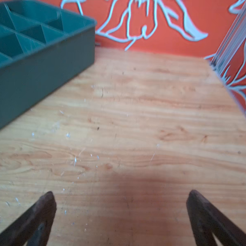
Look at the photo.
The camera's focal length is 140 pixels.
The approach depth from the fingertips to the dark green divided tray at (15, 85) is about 0.135m.
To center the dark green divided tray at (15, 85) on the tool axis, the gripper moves 0.149m left and 0.039m up.
